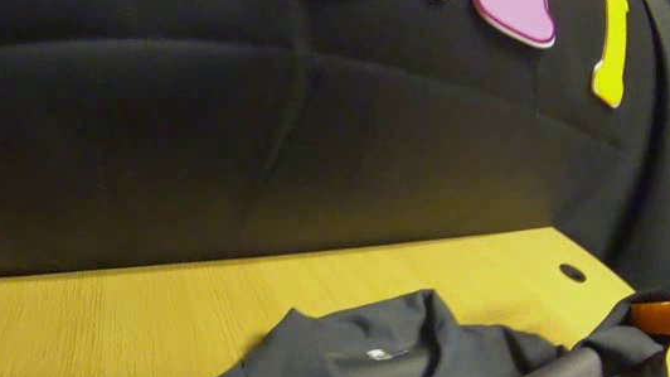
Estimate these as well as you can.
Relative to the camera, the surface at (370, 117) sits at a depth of 14.5 inches.
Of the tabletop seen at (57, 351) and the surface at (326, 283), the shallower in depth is the tabletop seen at (57, 351).
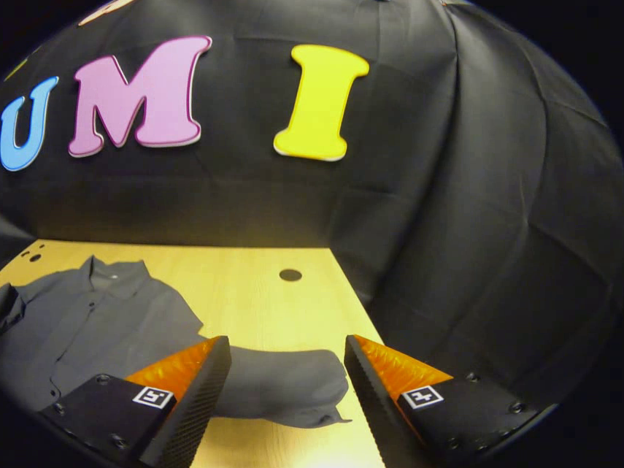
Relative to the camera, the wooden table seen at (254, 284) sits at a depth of 19.1 inches.
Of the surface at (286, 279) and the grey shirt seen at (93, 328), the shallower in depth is the grey shirt seen at (93, 328).
